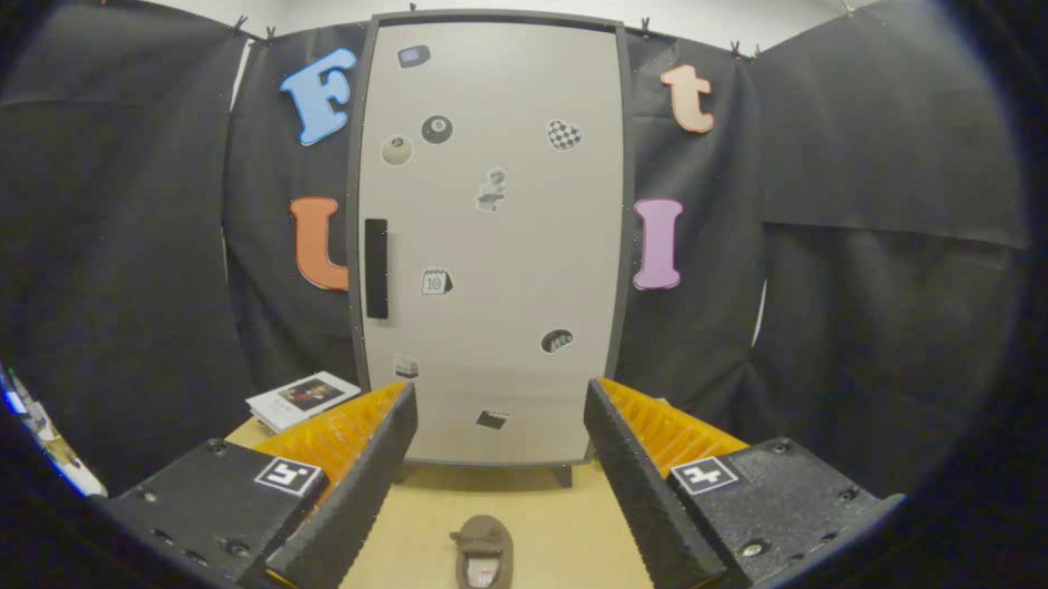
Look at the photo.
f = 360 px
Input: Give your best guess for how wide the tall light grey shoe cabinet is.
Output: ~339 mm
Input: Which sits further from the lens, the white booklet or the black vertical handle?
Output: the white booklet
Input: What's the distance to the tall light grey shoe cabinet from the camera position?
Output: ~442 mm
